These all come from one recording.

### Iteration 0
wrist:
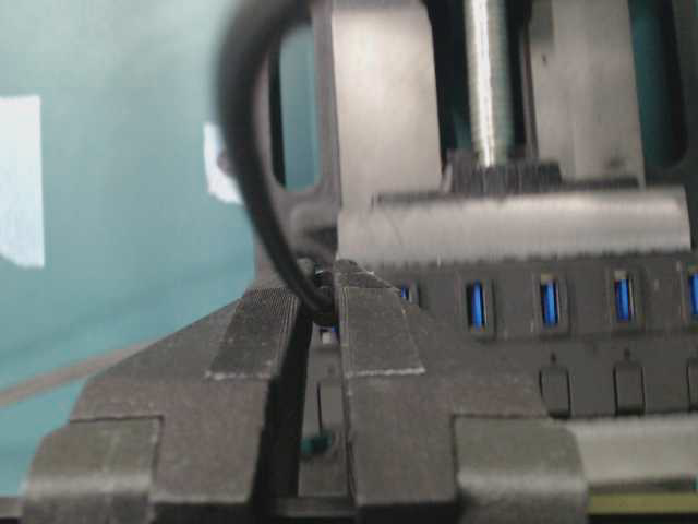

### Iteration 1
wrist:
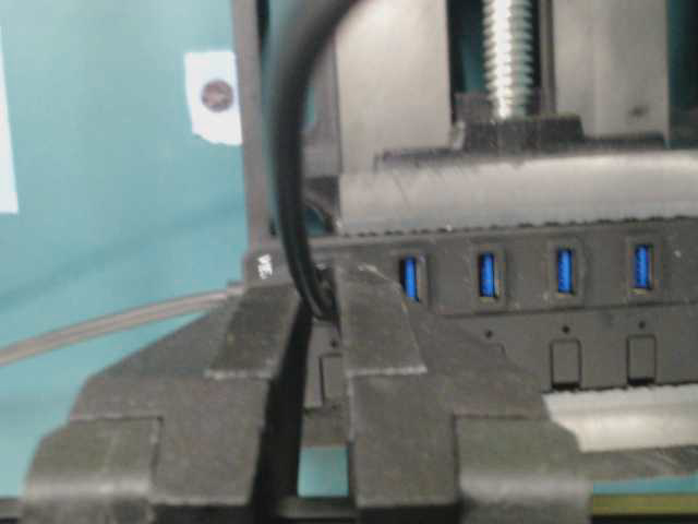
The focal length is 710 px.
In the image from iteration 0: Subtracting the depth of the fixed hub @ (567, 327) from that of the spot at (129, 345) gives 2 inches.
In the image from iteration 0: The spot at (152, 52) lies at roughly 10 inches from the camera.
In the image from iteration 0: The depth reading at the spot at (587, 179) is 8 inches.
